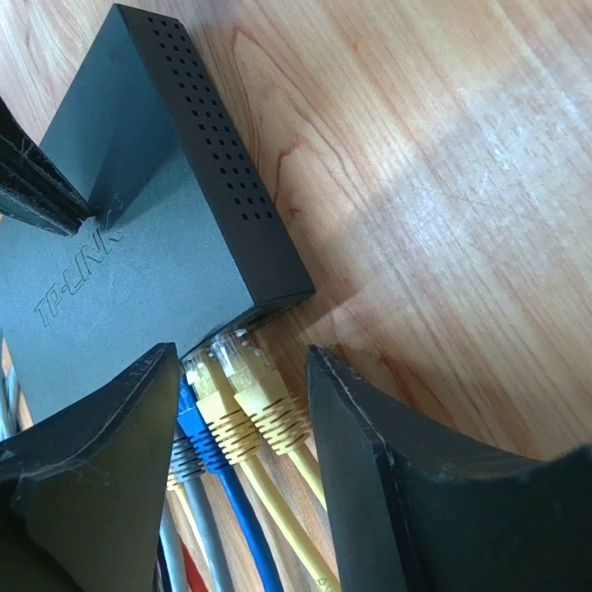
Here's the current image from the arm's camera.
Operator: Is the switch @ (126, 246) located on the left relative to the gripper in this image?
[A] No
[B] Yes
Robot: B
Operator: Moving forward 6 cm along where it's aimed, does the hand stay short of the switch @ (126, 246)?
[A] No
[B] Yes
Robot: A
Operator: How far is the fingertip position from the blue plug @ (199, 425)?
[A] 6.4 cm
[B] 3.4 cm
Robot: B
